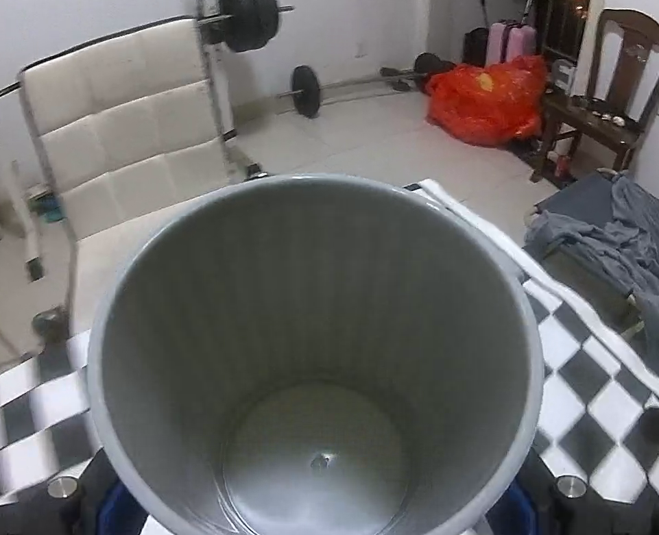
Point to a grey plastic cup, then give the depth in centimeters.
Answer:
(314, 369), 15.3 centimeters

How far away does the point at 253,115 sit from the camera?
89.36 inches

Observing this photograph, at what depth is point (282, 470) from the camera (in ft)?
0.472

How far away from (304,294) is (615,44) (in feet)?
6.839

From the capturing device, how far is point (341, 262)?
0.117 meters

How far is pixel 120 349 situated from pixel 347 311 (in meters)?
0.070

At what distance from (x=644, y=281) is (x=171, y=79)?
136.5 cm

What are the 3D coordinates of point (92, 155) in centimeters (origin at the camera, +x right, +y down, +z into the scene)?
(-52.3, -25.6, 80.9)

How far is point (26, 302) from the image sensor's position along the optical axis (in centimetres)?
130.5

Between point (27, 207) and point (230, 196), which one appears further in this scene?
point (27, 207)

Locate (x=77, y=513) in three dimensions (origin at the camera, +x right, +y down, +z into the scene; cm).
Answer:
(-5.2, 5.1, 6.5)

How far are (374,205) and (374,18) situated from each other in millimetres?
2698

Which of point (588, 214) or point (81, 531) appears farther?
point (588, 214)

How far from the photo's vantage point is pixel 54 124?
2.372 feet

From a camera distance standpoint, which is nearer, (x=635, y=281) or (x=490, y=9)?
(x=635, y=281)

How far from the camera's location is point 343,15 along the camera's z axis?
2.168m

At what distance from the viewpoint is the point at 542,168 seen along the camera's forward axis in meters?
1.858

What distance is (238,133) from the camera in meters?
2.138

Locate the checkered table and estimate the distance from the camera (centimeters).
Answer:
(620,369), 26.8 centimeters
